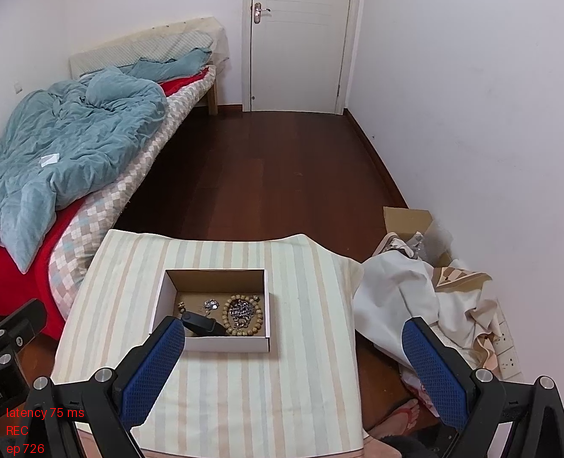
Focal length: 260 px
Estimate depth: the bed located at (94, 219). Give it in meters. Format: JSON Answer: {"answer_m": 0.6}
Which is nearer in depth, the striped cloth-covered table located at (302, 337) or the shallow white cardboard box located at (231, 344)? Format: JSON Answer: {"answer": "shallow white cardboard box"}
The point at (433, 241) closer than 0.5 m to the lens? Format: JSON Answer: {"answer": false}
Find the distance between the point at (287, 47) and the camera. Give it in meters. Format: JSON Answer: {"answer_m": 1.8}
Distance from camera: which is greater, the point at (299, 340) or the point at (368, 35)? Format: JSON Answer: {"answer": "point at (368, 35)"}
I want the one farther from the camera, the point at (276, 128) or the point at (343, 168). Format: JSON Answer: {"answer": "point at (276, 128)"}
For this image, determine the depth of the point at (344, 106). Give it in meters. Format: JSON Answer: {"answer_m": 2.2}
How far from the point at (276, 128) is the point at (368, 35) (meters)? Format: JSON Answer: {"answer_m": 1.1}
